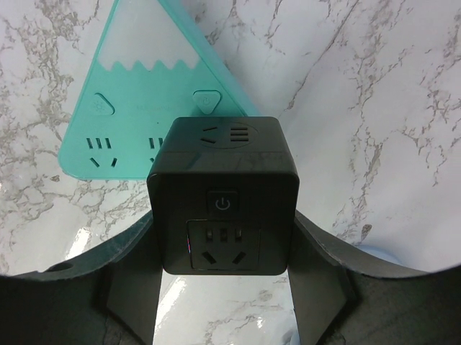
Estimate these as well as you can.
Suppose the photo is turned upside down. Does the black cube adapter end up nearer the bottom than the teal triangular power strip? No.
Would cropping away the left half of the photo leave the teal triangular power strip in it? No.
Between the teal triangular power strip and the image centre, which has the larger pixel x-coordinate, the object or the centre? The centre.
